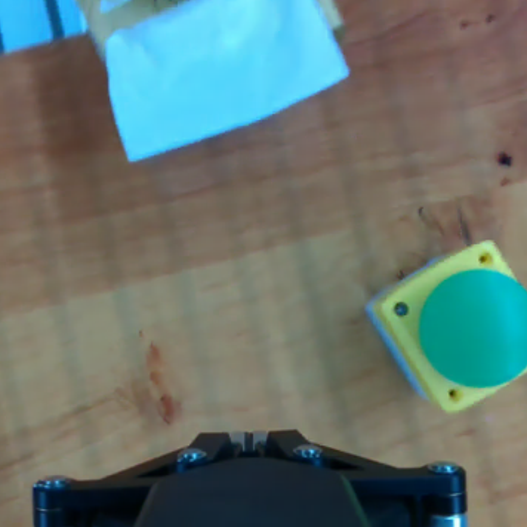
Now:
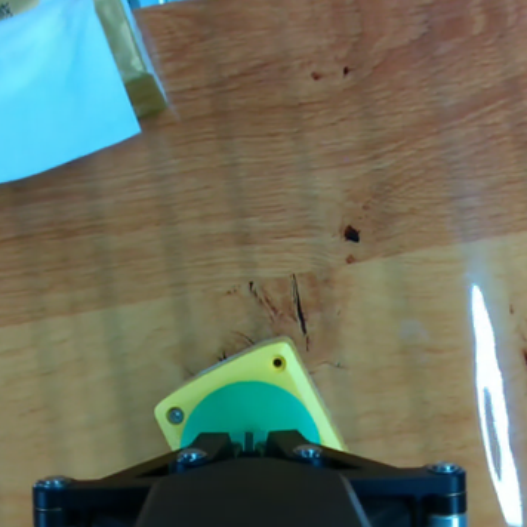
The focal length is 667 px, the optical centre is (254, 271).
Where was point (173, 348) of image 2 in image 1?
[358, 270]
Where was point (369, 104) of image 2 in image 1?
[510, 46]
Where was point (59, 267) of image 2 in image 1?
[253, 207]
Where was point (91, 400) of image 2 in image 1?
[290, 320]
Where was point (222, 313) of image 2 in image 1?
[398, 236]
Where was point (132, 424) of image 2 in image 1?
[328, 338]
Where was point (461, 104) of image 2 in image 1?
out of view
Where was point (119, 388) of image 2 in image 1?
[314, 308]
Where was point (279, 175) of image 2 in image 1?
[437, 113]
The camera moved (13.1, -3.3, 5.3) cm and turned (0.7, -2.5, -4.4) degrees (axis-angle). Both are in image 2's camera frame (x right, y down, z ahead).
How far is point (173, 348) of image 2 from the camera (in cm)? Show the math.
Match in image 1: (358, 270)
Lens distortion: small
Corrected for the turn = (358, 270) rotated by (-0.7, 2.5, 4.4) degrees = (387, 287)
Parallax in x = 387 − 173 = 214 px
Pixels from centre = 387 − 254 = 133 px
Depth = (focal length × move right − pixels from centre × move ahead) / parallax = (667 × 13.1 − 133 × 5.3) / 214 = (8737.7 − 704.9) / 214 = 8032.8 / 214 = 37.5 cm
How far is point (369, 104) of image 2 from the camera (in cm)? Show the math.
Match in image 1: (510, 46)
Lens distortion: small
Corrected for the turn = (510, 46) rotated by (-0.7, 2.5, 4.4) degrees = (559, 73)
Parallax in x = 559 − 369 = 190 px
Pixels from centre = 559 − 254 = 305 px
Depth = (focal length × move right − pixels from centre × move ahead) / parallax = (667 × 13.1 − 305 × 5.3) / 190 = (8737.7 − 1616.5) / 190 = 7121.2 / 190 = 37.5 cm
